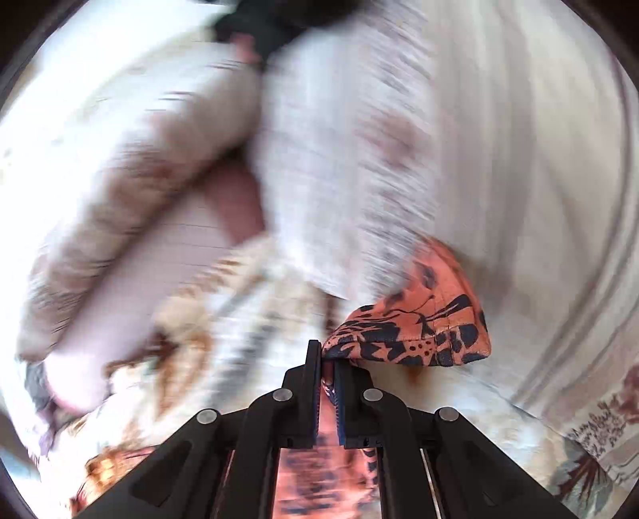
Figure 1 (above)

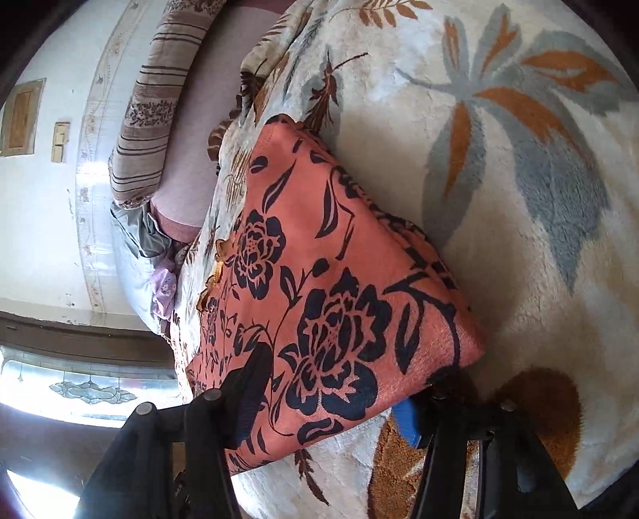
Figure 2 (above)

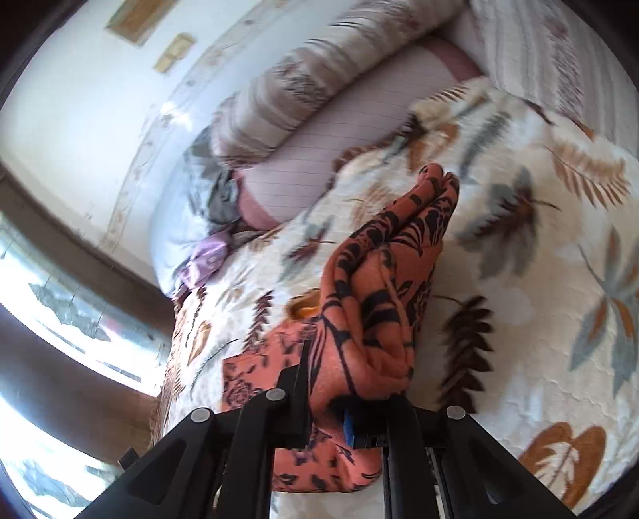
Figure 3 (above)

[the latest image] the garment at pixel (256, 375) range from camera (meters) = 0.367
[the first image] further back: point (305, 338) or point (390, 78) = point (305, 338)
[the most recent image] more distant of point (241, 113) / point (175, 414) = point (175, 414)
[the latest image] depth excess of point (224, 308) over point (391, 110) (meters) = 0.173
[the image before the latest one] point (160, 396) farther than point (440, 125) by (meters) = 0.907
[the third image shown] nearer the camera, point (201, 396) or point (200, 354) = point (201, 396)
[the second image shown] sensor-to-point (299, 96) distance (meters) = 0.224
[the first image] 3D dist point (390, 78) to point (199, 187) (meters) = 0.375
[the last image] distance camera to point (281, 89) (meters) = 0.373
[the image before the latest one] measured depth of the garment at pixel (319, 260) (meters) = 0.124
